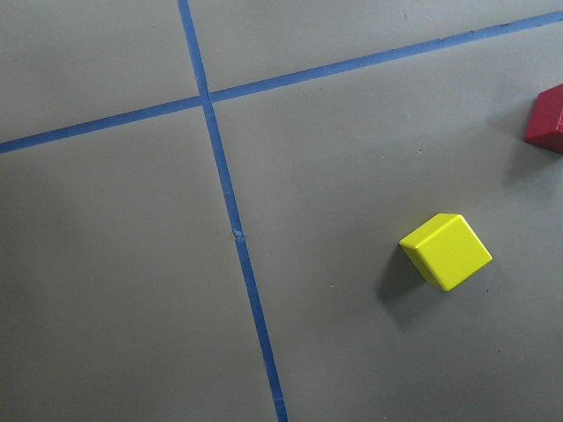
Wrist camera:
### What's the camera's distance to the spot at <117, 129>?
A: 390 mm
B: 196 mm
A: 390 mm

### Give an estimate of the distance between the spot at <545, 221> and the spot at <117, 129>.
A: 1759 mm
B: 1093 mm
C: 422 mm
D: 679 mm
C: 422 mm

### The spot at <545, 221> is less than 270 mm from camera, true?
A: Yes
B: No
B: No

